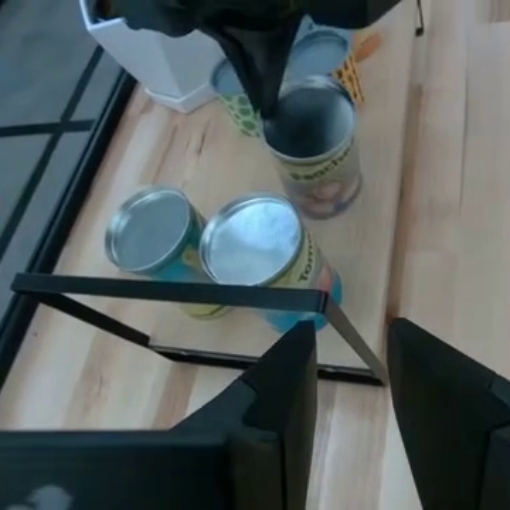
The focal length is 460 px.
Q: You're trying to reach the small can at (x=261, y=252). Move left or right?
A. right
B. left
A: B.
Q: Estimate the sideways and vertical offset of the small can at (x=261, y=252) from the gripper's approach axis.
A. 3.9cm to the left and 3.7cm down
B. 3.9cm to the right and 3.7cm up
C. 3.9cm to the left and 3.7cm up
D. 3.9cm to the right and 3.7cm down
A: A.
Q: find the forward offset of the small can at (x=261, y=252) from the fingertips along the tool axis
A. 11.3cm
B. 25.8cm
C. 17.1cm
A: C.
